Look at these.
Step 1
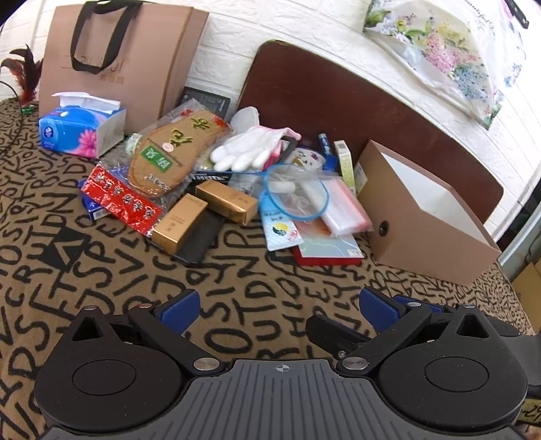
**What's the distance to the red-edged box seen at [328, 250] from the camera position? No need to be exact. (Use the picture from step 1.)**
Its depth is about 34 centimetres.

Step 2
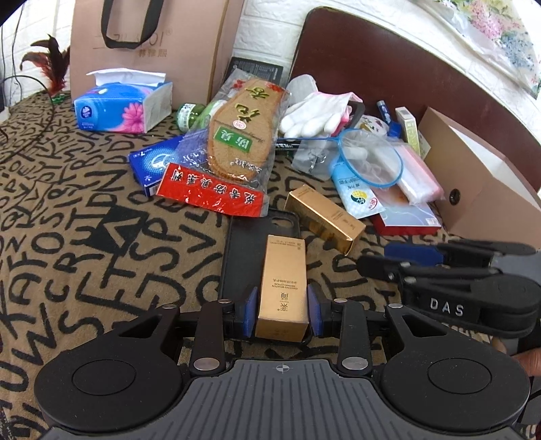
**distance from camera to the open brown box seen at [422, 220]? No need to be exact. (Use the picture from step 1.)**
About 33 centimetres.

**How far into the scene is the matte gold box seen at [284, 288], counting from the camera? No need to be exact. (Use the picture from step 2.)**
About 15 centimetres.

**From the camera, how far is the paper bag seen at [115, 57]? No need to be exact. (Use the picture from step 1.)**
It's about 28 centimetres away.

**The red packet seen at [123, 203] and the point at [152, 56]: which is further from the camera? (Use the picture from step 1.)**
The point at [152, 56] is the farther one.

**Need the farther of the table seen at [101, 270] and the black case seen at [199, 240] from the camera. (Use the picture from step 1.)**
The black case is more distant.

